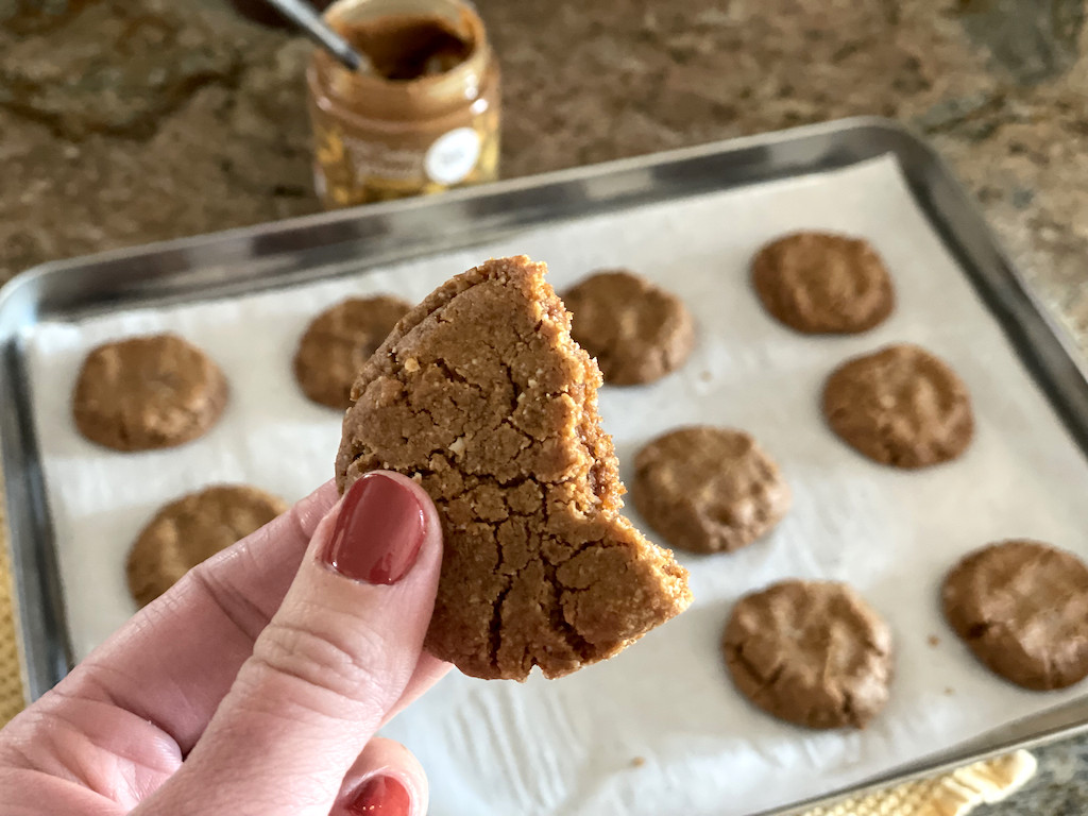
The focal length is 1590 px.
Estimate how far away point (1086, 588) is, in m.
0.578
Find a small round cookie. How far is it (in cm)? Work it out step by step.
Location: (811, 653)
Edge pixels: (728, 622), (887, 684)
Span in the image = √((887 − 728)² + (684 − 622)²) = 171 px
Real span ≈ 6.0 cm
Distance = focal length × real span ÷ span in the image = 1590 × 6.0 ÷ 171 = 55.8 cm
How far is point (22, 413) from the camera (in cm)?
61.7
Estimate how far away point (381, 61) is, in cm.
65.3
